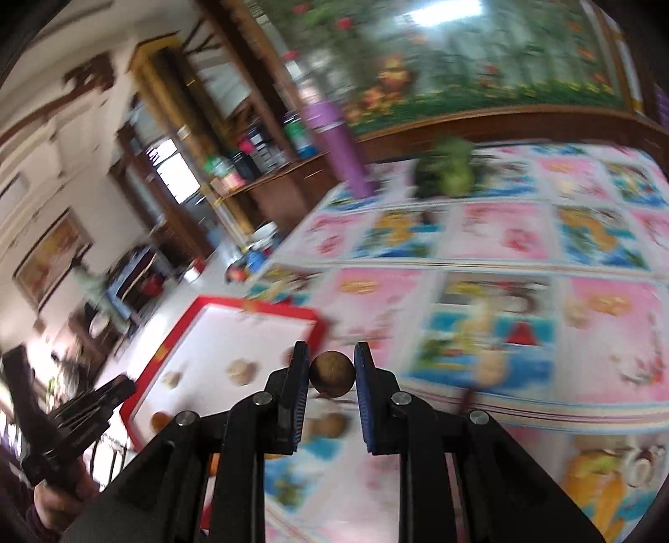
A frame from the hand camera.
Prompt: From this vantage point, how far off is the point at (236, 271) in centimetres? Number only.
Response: 229.9

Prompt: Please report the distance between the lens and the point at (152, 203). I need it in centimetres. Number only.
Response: 347.4

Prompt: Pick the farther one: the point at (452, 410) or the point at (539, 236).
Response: point at (539, 236)

